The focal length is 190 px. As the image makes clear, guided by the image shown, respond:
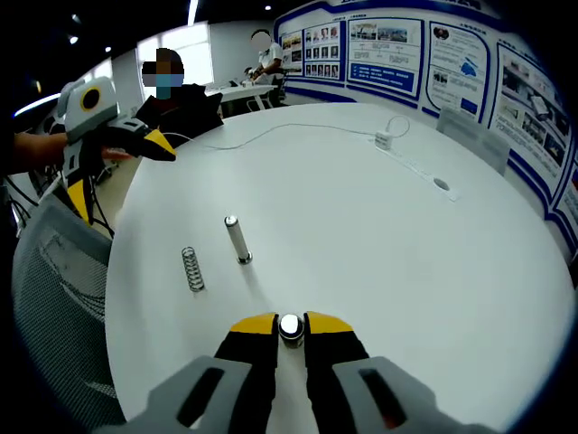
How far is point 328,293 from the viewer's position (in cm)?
16.5

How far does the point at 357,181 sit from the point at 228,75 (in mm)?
4590

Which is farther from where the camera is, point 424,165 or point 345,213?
point 424,165

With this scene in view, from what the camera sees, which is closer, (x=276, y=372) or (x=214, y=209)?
(x=276, y=372)

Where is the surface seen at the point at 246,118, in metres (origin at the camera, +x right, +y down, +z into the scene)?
(-0.167, -0.378, 0.596)

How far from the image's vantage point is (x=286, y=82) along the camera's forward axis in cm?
347.0

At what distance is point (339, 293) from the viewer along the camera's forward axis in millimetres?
165

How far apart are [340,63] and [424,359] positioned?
3.194 metres

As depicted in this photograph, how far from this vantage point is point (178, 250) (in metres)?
0.201

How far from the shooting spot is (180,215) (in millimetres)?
245

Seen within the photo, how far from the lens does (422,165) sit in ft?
1.131

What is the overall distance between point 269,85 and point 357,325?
2471 millimetres

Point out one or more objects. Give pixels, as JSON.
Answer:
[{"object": "gripped pin", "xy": [289, 328]}]

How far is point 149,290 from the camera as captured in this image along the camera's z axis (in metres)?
0.160

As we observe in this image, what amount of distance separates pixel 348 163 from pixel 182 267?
0.318m

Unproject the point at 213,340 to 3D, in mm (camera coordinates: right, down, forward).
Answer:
(-68, 101, 133)

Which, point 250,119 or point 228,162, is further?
point 250,119

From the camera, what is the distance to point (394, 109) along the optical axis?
5.816ft
